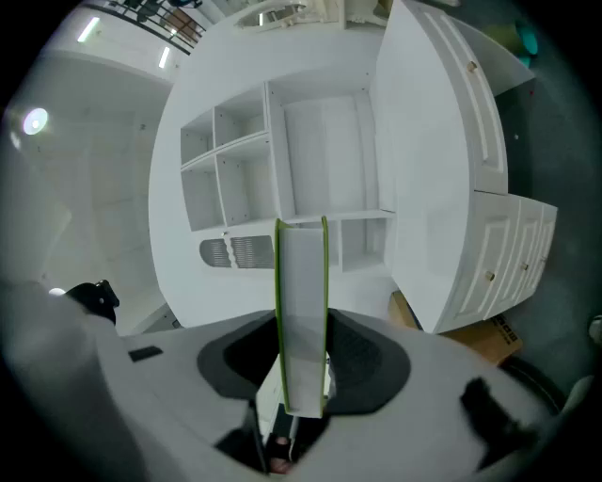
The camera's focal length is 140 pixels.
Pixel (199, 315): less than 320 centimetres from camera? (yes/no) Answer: yes
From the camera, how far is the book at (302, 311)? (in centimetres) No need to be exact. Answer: Maybe 9 centimetres.
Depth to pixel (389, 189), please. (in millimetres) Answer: About 567 millimetres.
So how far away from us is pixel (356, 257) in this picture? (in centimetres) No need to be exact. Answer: That's 79 centimetres.
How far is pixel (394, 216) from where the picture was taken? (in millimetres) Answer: Roughly 537 millimetres from the viewpoint.
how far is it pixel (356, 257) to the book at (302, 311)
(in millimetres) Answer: About 770 millimetres apart.
